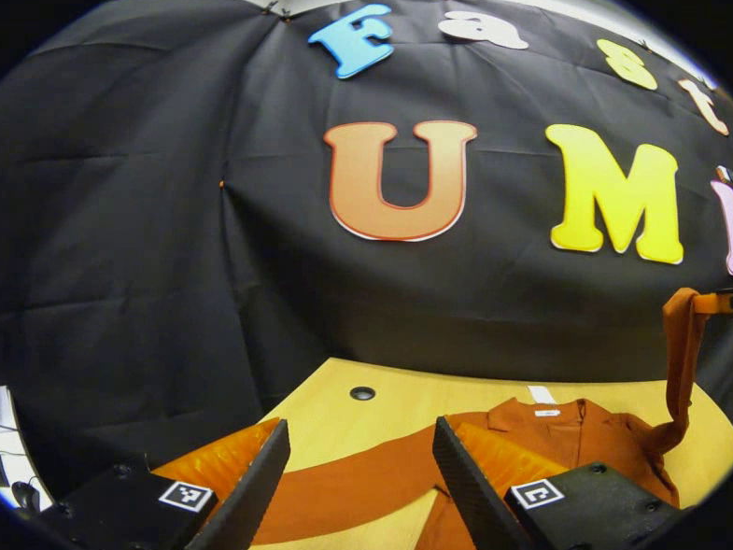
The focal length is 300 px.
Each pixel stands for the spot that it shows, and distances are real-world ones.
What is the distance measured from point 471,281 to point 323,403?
1.241ft

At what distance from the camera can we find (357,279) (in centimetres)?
59.5

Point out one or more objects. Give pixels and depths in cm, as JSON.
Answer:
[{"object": "rust-orange garment", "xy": [573, 440], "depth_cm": 33.9}, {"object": "white tag", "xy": [542, 394], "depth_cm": 50.9}]

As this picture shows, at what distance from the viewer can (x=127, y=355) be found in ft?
1.609

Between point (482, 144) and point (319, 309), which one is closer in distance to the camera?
point (482, 144)

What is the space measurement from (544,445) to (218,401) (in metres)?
0.718

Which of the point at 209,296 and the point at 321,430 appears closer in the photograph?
the point at 321,430

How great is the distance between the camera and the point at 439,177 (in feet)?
1.740

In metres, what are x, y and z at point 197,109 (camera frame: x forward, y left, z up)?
(0.575, 0.435, 0.507)

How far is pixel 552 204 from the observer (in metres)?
0.467

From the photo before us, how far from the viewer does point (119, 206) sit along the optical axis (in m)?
0.486

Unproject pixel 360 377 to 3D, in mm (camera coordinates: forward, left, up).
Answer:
(612, 12, -252)

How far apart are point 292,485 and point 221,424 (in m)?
0.448

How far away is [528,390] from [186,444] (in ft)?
2.774

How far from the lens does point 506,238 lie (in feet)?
1.643

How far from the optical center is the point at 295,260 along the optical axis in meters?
0.632

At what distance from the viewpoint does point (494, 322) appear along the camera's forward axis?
53.3 centimetres
